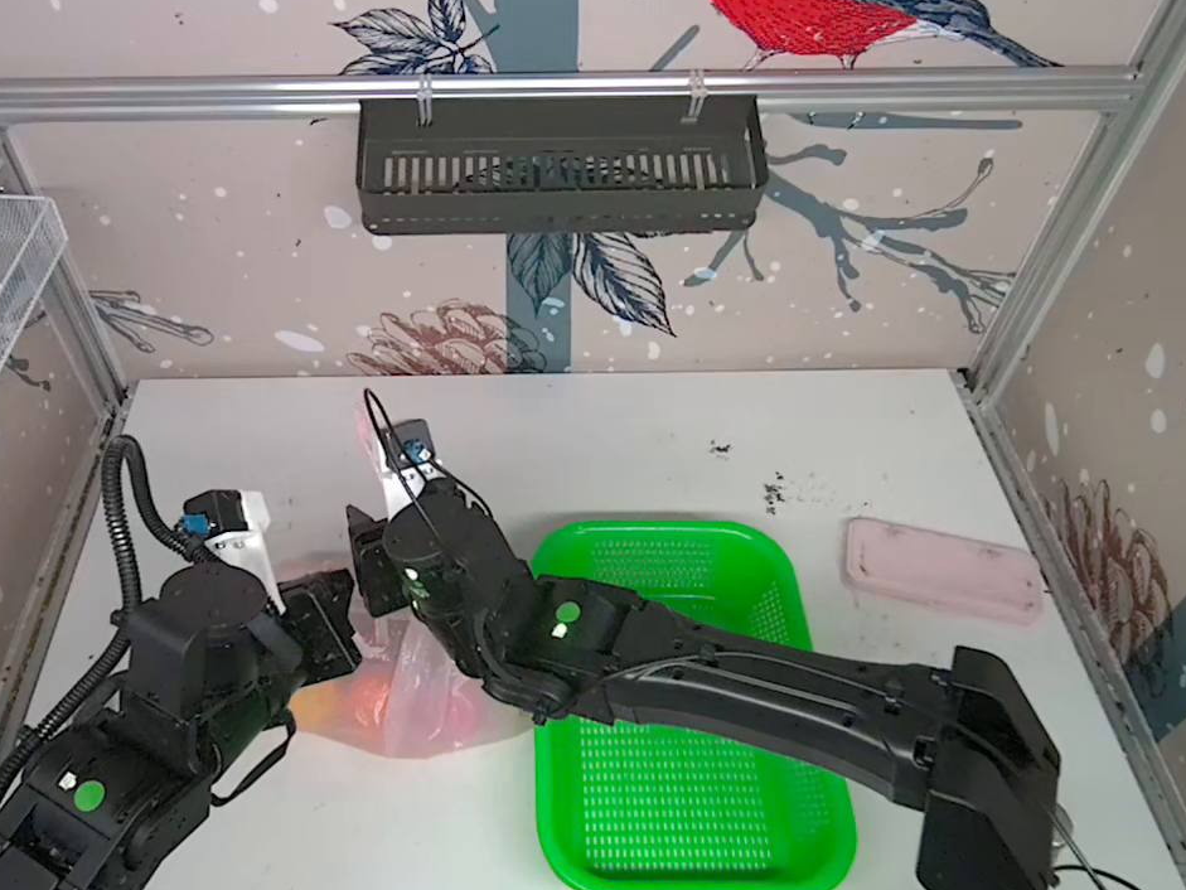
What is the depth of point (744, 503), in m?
1.116
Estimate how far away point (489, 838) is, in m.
0.851
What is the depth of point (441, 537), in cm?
55.5
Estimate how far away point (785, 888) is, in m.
0.735
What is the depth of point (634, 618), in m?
0.561
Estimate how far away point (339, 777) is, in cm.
90.2
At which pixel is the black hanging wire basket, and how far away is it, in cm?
(411, 180), 96.3 cm
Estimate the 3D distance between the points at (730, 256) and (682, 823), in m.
0.683
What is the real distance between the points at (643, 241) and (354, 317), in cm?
39.4
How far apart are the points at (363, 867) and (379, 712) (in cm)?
14.2
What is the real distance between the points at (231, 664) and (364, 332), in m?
0.788
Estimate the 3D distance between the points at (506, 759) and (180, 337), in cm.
71.9
